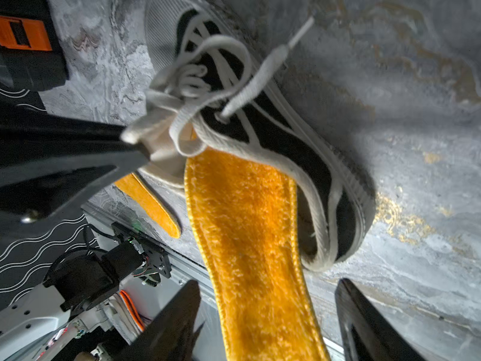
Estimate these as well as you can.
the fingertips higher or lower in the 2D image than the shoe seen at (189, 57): Lower
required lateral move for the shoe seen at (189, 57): Left
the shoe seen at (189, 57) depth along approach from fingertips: 8 cm
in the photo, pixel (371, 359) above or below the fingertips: Below
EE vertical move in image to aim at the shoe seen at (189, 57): Up
